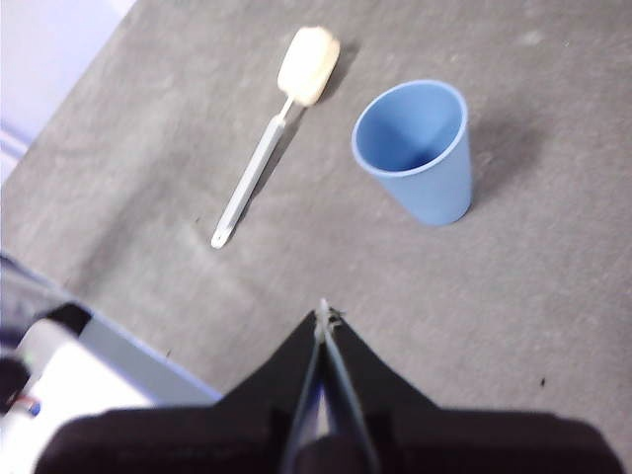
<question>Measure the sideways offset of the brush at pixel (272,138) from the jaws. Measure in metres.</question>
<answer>Best guess: 0.058 m left.</answer>
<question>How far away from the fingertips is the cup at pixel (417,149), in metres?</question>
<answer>Roughly 0.282 m.</answer>
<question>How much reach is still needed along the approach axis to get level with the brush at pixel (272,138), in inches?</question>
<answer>15.7 in from the fingertips.</answer>
